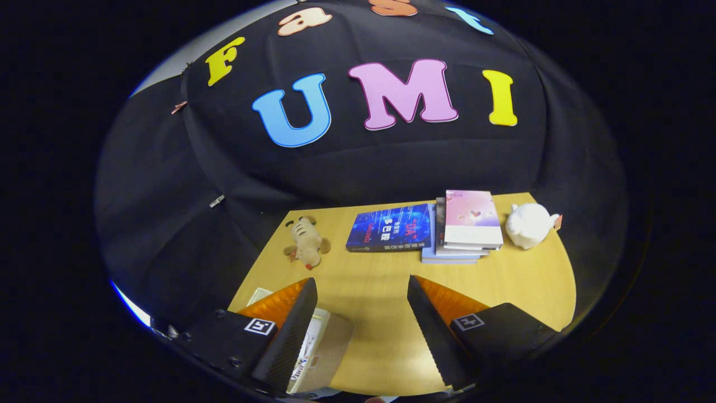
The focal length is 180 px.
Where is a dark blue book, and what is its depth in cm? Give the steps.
Location: (390, 229)
Edges: (349, 233), (430, 226)
Size in pixels = √((430 - 349)² + (233 - 226)²) = 81 px
Actual size ≈ 26.1 cm
Depth = focal length · actual size / size in pixels = 180 · 26.1 / 81 = 58.0 cm
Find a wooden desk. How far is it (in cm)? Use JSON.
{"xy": [386, 341], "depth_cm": 31.1}
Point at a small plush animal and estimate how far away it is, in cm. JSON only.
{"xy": [306, 243], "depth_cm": 59.3}
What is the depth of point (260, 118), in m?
0.628
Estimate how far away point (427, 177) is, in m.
0.706
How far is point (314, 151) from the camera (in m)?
0.716
